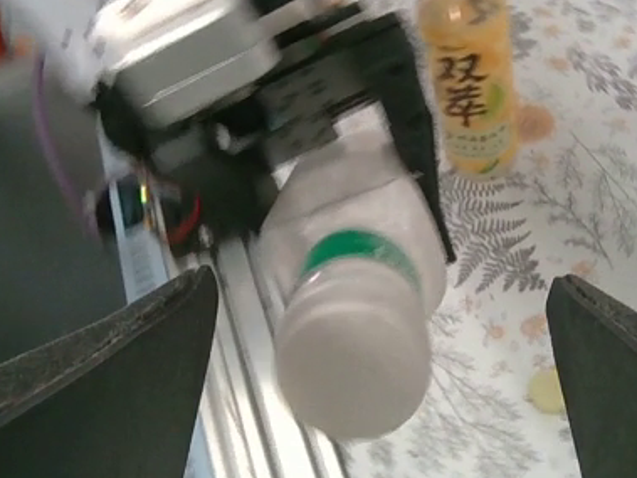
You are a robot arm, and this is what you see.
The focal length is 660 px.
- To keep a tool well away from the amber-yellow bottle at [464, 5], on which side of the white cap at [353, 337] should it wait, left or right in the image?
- left
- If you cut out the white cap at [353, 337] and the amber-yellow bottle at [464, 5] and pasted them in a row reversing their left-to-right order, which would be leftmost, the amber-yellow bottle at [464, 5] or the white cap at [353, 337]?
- the amber-yellow bottle
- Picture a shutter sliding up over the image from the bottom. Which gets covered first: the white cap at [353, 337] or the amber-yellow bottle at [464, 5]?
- the white cap
